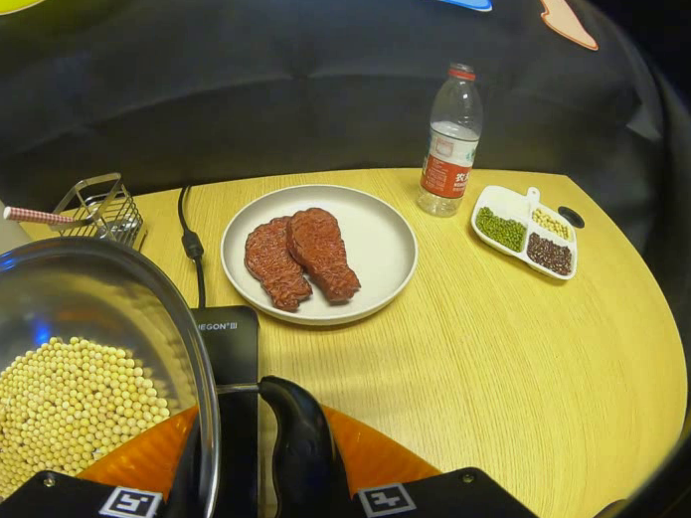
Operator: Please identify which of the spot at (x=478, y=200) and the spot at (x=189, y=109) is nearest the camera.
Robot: Pretty sure it's the spot at (x=189, y=109).
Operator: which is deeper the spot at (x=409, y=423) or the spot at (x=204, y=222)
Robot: The spot at (x=204, y=222) is the farther one.
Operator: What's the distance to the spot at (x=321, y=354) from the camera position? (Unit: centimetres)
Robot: That's 27.4 centimeters.
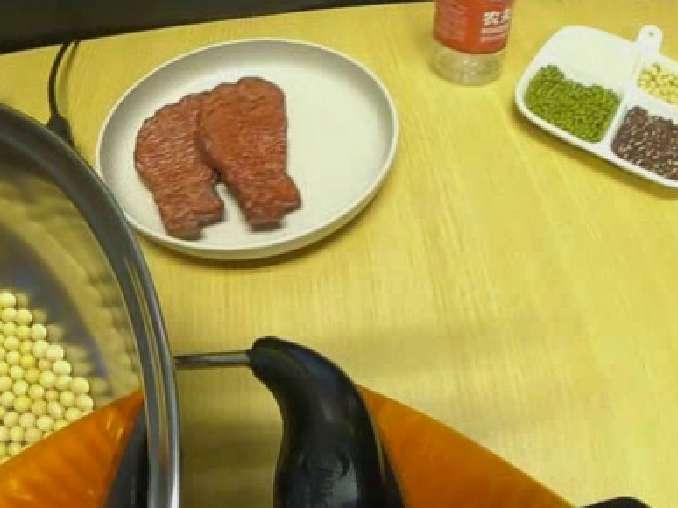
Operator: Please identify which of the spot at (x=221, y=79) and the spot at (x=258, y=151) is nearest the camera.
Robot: Pretty sure it's the spot at (x=258, y=151).
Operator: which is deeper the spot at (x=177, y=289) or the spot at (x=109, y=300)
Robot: The spot at (x=177, y=289) is the farther one.
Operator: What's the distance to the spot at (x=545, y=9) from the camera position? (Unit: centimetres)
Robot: That's 48.3 centimeters.
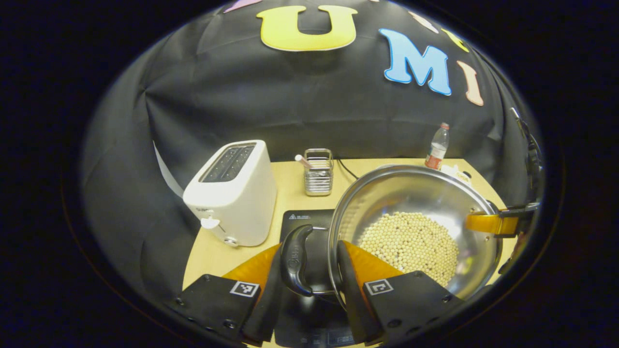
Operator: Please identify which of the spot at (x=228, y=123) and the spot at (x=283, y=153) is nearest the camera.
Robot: Pretty sure it's the spot at (x=228, y=123).
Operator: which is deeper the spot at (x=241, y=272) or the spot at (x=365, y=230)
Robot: The spot at (x=365, y=230) is the farther one.
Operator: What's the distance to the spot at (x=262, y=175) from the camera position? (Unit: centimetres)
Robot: That's 33.2 centimeters.
